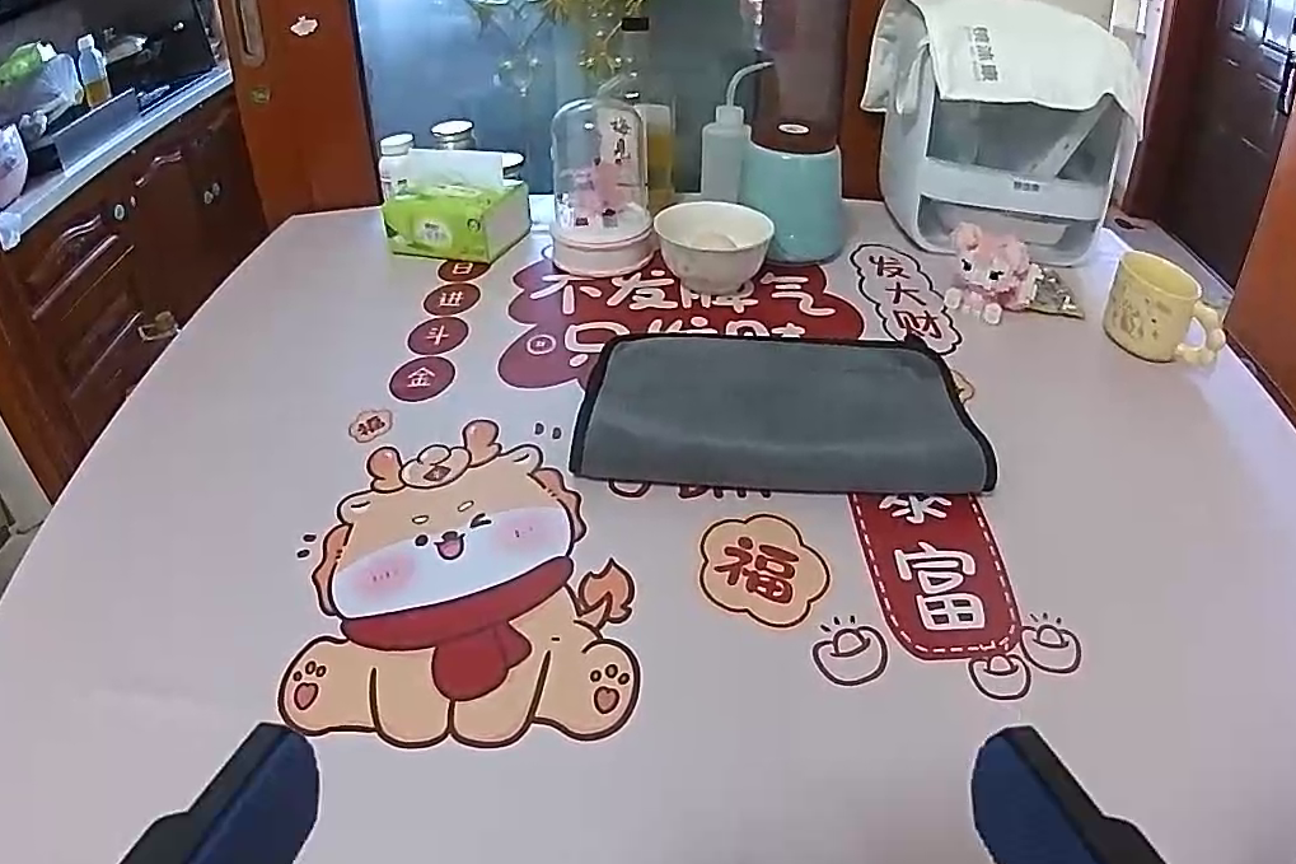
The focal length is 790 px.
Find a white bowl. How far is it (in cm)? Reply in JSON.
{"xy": [714, 244], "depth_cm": 72.3}
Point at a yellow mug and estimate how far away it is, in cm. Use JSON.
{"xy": [1155, 308], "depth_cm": 62.1}
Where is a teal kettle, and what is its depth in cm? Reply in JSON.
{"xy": [796, 191], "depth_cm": 71.3}
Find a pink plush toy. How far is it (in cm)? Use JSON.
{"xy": [990, 269], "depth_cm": 67.4}
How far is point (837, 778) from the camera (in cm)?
38.0
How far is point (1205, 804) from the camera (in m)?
0.34
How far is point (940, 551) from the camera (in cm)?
48.9
